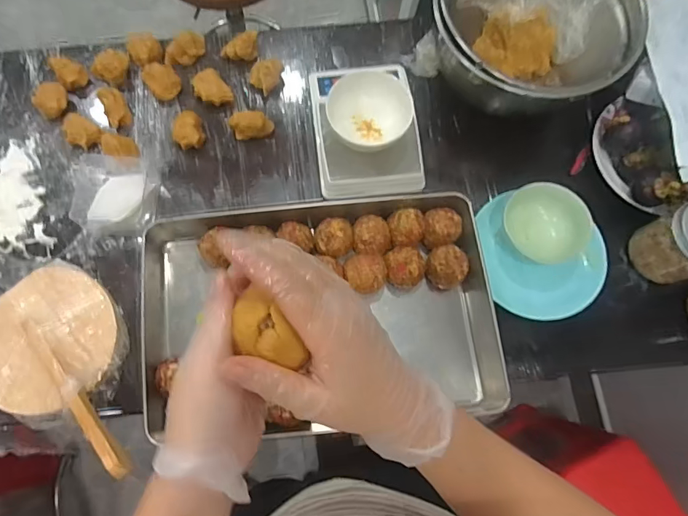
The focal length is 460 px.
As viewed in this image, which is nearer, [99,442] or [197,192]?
[99,442]

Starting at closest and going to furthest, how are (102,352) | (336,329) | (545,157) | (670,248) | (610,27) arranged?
(336,329)
(102,352)
(670,248)
(610,27)
(545,157)

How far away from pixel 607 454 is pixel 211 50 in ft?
3.355

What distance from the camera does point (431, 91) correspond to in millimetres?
755

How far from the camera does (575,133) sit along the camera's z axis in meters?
0.779

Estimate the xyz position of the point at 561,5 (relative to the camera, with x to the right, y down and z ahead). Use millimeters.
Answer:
(305, -361, 720)

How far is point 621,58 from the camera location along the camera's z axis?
67.0 cm

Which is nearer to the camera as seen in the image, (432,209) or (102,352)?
(102,352)

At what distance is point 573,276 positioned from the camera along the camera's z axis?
66.6 centimetres

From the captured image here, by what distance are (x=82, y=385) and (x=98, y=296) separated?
0.388 feet

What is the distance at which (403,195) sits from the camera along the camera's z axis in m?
0.661

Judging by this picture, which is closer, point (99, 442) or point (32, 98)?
point (99, 442)

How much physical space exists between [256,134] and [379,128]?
0.593ft

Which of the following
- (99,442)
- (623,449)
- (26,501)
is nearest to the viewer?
(99,442)

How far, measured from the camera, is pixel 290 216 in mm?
644

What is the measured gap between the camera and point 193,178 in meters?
0.672

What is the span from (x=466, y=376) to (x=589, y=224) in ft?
0.860

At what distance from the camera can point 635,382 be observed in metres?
1.071

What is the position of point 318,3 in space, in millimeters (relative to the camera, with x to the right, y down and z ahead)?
(-107, -942, 1759)

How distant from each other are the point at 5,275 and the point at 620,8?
92.7cm

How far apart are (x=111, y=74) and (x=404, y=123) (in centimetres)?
45.6

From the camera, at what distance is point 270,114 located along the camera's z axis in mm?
719

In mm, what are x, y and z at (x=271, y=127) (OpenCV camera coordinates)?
(-114, -197, 699)
